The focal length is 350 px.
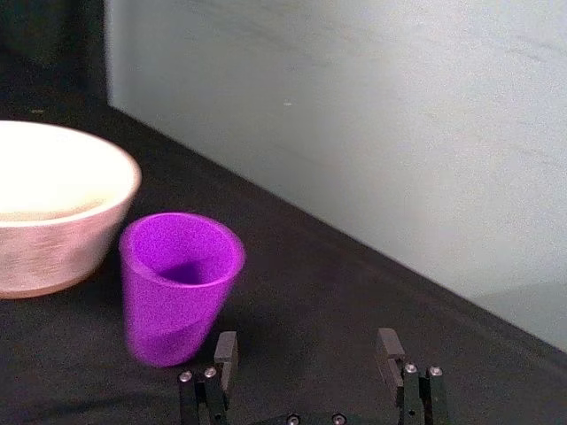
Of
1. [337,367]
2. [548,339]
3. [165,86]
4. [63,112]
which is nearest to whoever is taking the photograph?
[337,367]

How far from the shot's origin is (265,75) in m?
0.729

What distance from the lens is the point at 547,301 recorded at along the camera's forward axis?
659mm

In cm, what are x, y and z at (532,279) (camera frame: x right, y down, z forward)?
(47.3, 12.6, 65.6)

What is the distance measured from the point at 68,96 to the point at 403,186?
599mm

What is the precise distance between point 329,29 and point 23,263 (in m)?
0.627

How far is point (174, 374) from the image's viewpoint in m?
0.231

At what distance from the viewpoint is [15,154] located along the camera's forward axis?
26.4 cm

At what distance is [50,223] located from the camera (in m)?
0.184

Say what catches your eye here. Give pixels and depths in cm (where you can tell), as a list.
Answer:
- cup (181, 283)
- bowl (54, 221): 18.6 cm

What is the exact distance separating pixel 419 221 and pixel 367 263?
1.189 feet

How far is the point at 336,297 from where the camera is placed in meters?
0.342

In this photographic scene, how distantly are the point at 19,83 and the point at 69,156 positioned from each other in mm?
335

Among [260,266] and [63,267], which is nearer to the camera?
[63,267]

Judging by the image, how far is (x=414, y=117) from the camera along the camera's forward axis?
0.638 metres

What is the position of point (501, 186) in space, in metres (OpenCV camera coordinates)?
(0.392, -0.048, 0.619)

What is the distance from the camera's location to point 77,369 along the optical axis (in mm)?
215

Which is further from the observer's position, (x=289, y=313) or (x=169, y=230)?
(x=289, y=313)
